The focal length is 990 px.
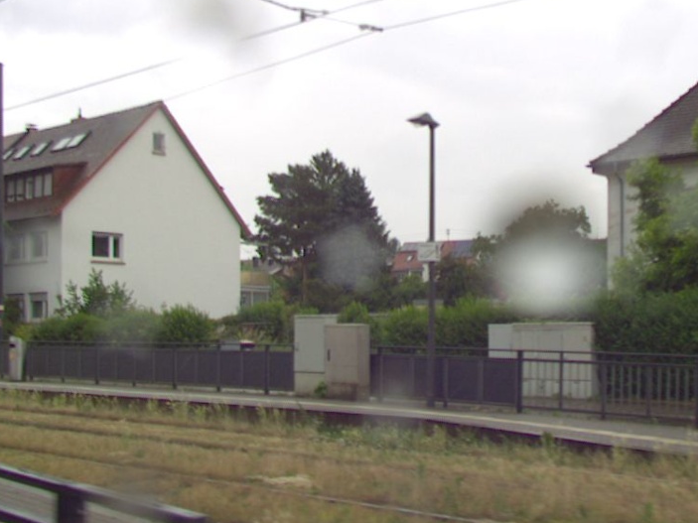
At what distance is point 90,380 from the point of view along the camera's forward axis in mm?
22785

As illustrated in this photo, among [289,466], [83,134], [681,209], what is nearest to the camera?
[289,466]

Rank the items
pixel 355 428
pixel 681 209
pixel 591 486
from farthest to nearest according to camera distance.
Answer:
pixel 681 209, pixel 355 428, pixel 591 486

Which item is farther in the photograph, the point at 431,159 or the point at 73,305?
the point at 73,305

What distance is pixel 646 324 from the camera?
19948 millimetres

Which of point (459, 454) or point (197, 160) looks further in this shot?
point (197, 160)

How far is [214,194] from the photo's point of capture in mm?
51597

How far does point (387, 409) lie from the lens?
1651 cm

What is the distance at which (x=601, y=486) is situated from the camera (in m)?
9.48

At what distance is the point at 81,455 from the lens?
12.3 meters

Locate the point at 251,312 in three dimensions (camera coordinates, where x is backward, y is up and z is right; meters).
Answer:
(-48.09, -2.41, -4.67)

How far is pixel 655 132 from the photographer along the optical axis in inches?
1323

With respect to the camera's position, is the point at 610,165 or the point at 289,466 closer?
the point at 289,466

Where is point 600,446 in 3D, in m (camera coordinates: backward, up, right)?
(-11.43, -2.12, 2.96)

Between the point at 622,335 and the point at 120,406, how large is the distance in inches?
399

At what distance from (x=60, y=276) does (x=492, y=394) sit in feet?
109

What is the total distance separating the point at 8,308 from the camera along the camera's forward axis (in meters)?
45.9

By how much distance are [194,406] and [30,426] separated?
2.74 meters

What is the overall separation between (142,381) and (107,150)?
95.1ft

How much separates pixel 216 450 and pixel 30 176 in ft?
137

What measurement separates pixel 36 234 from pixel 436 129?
1345 inches

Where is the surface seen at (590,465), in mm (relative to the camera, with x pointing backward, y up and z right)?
(-10984, -2250, 2727)

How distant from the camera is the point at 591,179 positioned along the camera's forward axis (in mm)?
33820
